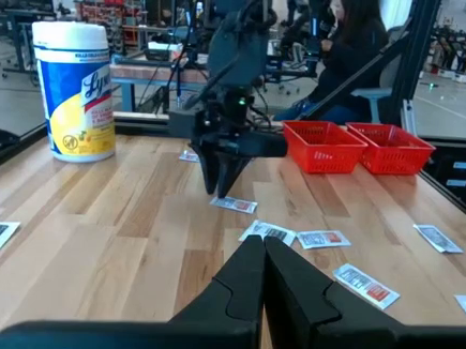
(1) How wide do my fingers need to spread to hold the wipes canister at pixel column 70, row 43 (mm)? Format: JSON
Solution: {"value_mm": 103}
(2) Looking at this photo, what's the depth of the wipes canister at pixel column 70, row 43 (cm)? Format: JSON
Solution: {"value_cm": 50.1}
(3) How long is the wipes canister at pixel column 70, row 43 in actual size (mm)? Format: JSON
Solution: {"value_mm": 210}
